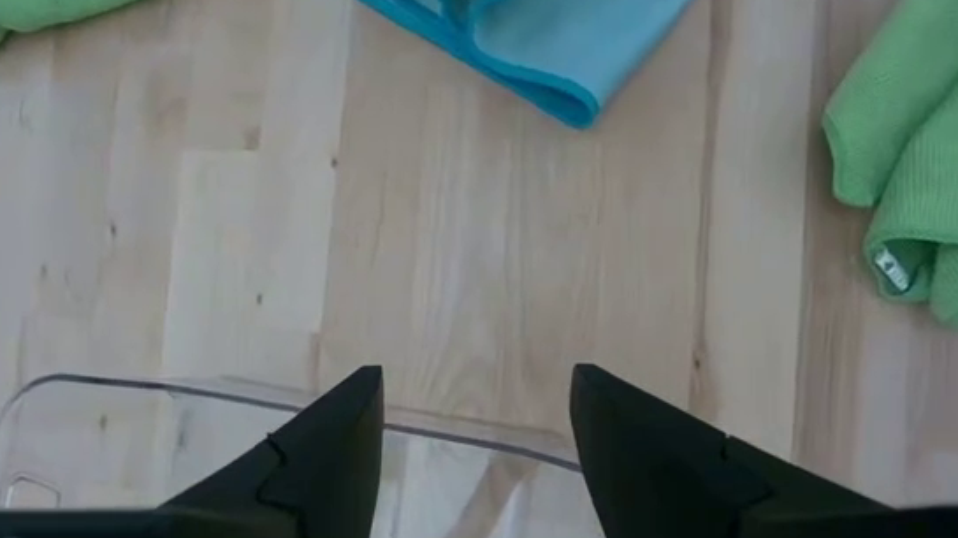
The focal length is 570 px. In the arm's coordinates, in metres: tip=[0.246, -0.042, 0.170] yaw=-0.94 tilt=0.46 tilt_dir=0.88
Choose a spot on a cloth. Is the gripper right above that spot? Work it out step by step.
Cloth: pixel (906, 113)
Where the gripper would land: (494, 366)
Gap right in the picture: about 0.182 m
Gap up in the picture: about 0.111 m
Picture right, in the arm's axes = (cos(yaw), sin(yaw)) = (cos(-0.94), sin(-0.94)) = (0.590, -0.808)
Picture up, in the arm's axes = (-sin(yaw), cos(yaw)) = (0.808, 0.590)
Move = gap right * picture right + gap up * picture up = 0.182 * (0.590, -0.808) + 0.111 * (0.808, 0.590) = (0.197, -0.082) m
New position = tip + move = (0.246, -0.042) + (0.197, -0.082) = (0.443, -0.124) m
Length of the move = sqrt(0.197^2 + (-0.082)^2) = 0.213 m
Lined up (within 0.02 m)? 0.213 >= 0.02, so no
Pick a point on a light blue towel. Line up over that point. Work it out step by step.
Light blue towel: pixel (558, 32)
Where the gripper would land: (494, 366)
Gap right in the picture: about 0.036 m
Gap up in the picture: about 0.172 m
Picture right, in the arm's axes = (cos(yaw), sin(yaw)) = (cos(-0.94), sin(-0.94)) = (0.590, -0.808)
Picture up, in the arm's axes = (-sin(yaw), cos(yaw)) = (0.808, 0.590)
Move = gap right * picture right + gap up * picture up = 0.036 * (0.590, -0.808) + 0.172 * (0.808, 0.590) = (0.160, 0.072) m
New position = tip + move = (0.246, -0.042) + (0.160, 0.072) = (0.406, 0.030) m
Length of the move = sqrt(0.160^2 + 0.072^2) = 0.175 m
Already lined up (within 0.02 m)? 0.175 >= 0.02, so no
